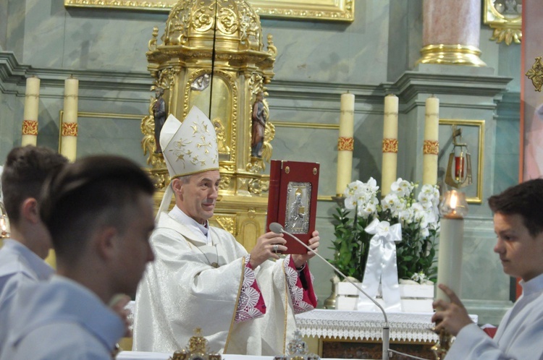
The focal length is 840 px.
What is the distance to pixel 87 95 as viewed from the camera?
8258 millimetres

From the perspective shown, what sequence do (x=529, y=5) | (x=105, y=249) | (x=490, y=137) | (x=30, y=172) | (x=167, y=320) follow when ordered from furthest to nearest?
(x=490, y=137), (x=529, y=5), (x=167, y=320), (x=30, y=172), (x=105, y=249)

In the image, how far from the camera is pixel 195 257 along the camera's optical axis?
4453 mm

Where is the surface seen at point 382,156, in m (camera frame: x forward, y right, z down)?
(8.07, 1.06, -0.23)

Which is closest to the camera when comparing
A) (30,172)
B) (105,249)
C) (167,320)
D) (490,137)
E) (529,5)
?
(105,249)

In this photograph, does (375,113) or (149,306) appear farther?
(375,113)

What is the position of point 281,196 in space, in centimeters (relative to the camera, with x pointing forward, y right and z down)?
(423, 5, 8)

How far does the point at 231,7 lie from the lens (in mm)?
6574

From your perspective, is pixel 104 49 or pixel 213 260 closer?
pixel 213 260

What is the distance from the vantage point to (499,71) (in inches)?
334

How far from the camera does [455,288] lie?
232 centimetres

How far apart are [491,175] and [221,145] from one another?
2.86m

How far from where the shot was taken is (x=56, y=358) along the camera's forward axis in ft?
4.63

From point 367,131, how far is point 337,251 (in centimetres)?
199

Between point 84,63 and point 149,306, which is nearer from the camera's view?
point 149,306

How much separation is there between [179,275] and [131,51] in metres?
4.48

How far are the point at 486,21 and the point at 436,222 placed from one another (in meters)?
2.84

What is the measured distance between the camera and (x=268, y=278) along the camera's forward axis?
185 inches

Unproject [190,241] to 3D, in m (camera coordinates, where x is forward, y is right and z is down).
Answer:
(4.60, -0.44, 0.33)

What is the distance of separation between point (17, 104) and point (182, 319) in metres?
4.54

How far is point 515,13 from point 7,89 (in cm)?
506

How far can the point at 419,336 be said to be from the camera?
19.3ft

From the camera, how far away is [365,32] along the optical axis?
8.55 metres
